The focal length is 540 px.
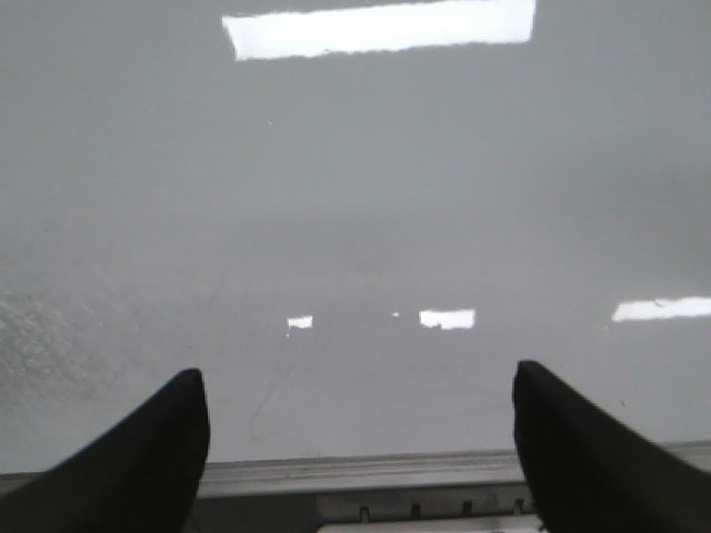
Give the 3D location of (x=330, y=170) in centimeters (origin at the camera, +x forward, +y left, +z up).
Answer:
(32.6, 1.8, 5.1)

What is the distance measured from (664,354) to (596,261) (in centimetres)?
6.6

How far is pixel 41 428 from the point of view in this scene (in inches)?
12.77

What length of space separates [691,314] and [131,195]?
0.337m

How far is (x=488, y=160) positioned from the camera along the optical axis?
0.324 metres

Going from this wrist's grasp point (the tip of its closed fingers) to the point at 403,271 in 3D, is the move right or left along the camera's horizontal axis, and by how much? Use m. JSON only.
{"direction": "right", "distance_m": 0.025}

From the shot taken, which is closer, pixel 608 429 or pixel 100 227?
pixel 608 429

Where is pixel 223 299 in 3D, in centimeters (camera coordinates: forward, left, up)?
(32.5, 8.1, -2.7)

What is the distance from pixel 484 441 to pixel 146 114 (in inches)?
10.98

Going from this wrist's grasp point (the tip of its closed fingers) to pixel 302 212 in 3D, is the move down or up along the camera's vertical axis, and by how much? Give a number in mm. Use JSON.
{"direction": "up", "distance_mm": 57}

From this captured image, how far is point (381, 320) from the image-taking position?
12.70 inches

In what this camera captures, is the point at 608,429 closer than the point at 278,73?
Yes

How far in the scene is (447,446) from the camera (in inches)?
12.61

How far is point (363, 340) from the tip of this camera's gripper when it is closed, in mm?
206

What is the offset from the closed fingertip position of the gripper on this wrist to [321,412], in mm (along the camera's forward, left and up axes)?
(205, 23, -61)

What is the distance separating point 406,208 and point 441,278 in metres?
0.047

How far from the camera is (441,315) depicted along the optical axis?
32.2 cm

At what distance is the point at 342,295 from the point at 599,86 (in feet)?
0.643

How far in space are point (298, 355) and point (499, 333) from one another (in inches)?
4.71

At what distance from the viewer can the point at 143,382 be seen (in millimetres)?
325

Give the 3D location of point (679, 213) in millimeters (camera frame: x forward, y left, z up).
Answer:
(321, -186, 24)

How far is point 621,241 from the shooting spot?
1.052 feet

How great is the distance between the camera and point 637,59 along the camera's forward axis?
0.324 m

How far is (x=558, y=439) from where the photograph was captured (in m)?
0.089

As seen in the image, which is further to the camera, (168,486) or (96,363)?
(96,363)
